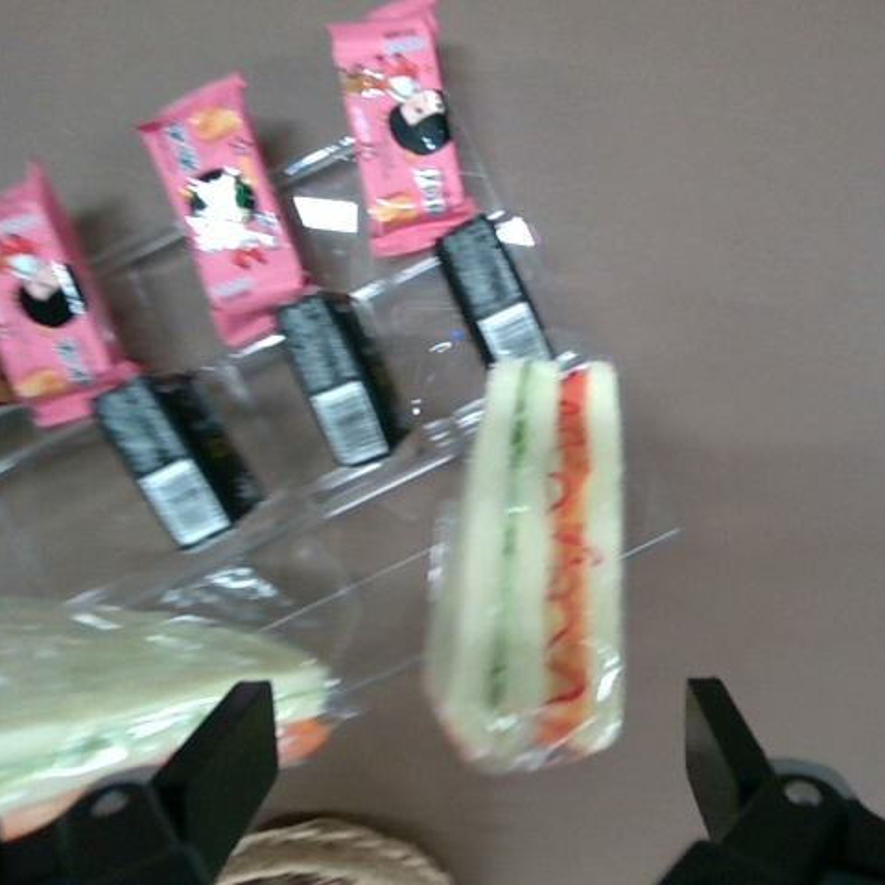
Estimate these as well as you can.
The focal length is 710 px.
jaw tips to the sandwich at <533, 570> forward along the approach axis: 7 cm.
